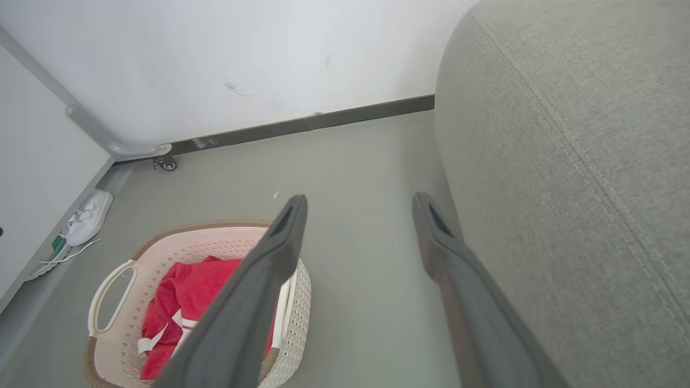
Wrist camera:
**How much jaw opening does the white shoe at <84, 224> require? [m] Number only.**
0.074

